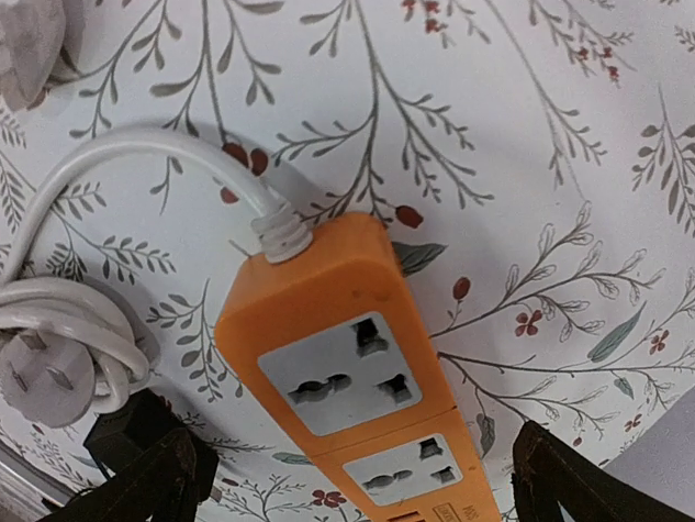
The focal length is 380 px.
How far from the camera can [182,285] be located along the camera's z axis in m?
0.114

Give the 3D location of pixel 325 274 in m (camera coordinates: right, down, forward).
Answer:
(-0.005, 0.003, 0.081)

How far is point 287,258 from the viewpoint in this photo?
0.093 m

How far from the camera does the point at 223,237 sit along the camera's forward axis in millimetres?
108

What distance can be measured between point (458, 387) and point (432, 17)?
5.01 inches

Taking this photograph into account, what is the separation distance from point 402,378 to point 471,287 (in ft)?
0.135

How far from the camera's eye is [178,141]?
91mm

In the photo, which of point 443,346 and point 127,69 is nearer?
point 127,69

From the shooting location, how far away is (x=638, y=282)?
0.396 feet

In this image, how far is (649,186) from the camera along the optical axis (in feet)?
0.342

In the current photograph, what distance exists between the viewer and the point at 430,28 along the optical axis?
3.37 inches

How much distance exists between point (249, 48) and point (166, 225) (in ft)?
0.189

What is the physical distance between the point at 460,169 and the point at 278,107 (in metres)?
0.054

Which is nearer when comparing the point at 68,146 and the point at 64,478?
the point at 68,146

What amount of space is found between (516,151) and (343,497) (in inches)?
6.91

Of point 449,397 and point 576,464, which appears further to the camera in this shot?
point 449,397

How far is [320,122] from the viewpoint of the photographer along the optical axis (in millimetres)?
96

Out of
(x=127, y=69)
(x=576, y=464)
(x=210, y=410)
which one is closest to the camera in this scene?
(x=576, y=464)

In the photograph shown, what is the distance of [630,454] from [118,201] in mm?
321

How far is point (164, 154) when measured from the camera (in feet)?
0.304

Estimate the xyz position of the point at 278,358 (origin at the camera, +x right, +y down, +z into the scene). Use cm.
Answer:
(-1.7, 2.4, 8.9)

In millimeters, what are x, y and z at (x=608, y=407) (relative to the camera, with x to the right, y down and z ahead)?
(135, 76, 151)

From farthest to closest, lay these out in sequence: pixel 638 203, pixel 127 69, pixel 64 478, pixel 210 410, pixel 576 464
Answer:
pixel 64 478, pixel 210 410, pixel 638 203, pixel 127 69, pixel 576 464
